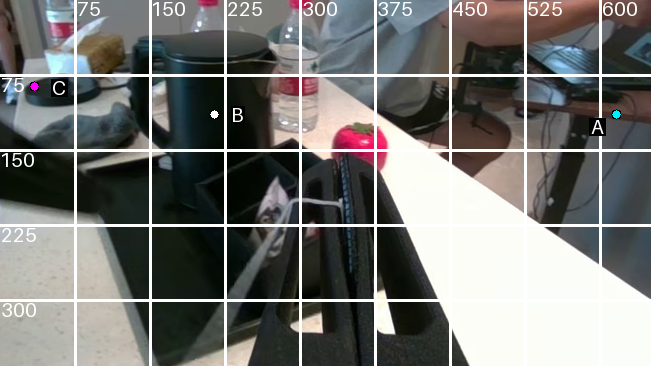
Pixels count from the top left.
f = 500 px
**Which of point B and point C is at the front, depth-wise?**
Point B

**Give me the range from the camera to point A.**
112.7 cm

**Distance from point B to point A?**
94.7 cm

